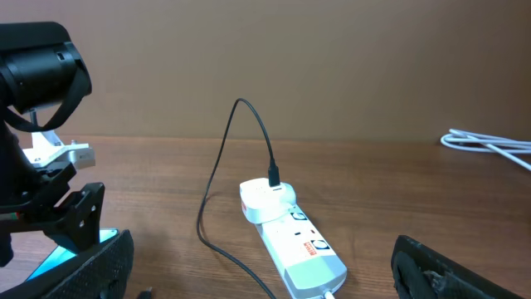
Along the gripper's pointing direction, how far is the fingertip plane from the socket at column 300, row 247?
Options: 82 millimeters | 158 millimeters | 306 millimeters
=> 158 millimeters
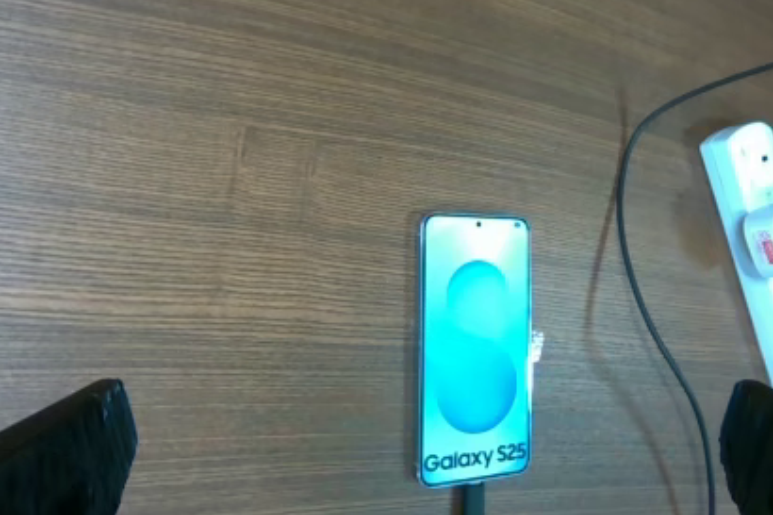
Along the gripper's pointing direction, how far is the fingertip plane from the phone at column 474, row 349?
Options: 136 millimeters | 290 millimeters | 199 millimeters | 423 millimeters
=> 199 millimeters
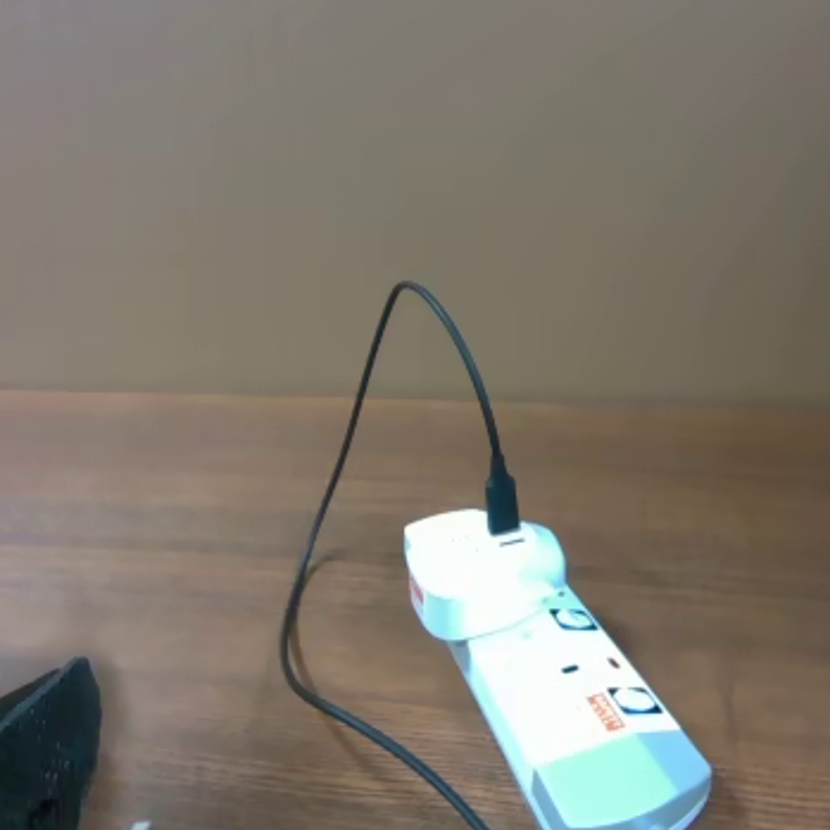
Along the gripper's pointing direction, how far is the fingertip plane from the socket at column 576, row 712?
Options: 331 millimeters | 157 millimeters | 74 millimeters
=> 157 millimeters
